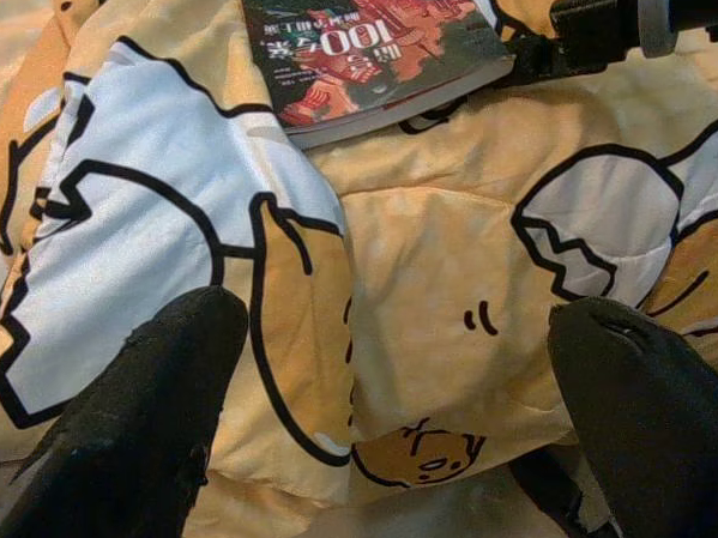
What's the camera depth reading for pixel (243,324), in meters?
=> That's 0.104 m.
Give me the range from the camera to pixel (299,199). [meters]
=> 0.244 m from the camera.
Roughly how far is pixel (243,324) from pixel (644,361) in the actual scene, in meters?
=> Roughly 0.074 m in a straight line.
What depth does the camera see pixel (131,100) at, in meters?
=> It's 0.222 m away.
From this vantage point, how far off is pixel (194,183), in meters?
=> Depth: 0.223 m.
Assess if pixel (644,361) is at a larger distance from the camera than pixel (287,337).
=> nope
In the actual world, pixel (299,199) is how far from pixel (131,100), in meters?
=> I get 0.088 m.
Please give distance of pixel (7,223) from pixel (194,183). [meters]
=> Approximately 0.103 m.
